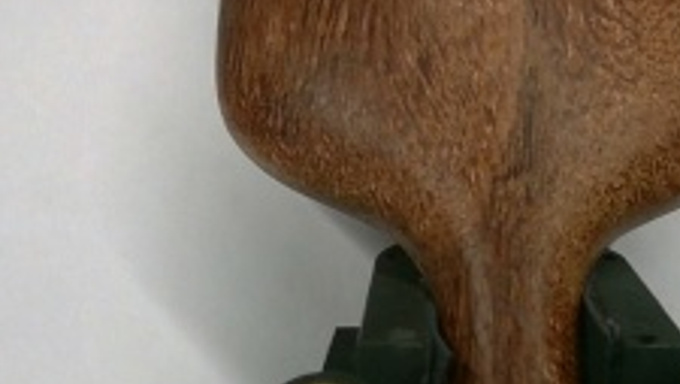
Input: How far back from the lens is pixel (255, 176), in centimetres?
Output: 14.3 centimetres or so.
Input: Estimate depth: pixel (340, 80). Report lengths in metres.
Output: It's 0.079 metres away.
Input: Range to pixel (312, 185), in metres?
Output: It's roughly 0.077 metres from the lens.
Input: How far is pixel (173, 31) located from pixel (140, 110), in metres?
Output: approx 0.023 metres
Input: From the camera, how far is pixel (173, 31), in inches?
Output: 6.4 inches.
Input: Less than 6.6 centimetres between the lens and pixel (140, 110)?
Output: no
